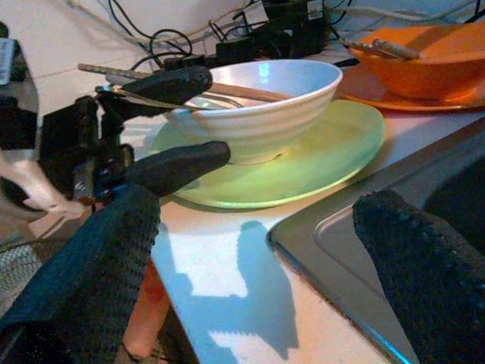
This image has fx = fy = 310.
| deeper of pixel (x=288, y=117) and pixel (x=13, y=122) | pixel (x=288, y=117) |
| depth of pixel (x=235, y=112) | 0.193m |
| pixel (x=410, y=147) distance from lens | 0.261m |
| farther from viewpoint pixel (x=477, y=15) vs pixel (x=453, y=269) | pixel (x=477, y=15) |
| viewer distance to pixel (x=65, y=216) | 0.186m |
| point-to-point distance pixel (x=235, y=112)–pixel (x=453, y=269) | 0.153m |
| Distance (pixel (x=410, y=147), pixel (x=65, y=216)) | 0.270m |
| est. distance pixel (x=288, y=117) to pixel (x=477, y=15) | 0.403m |
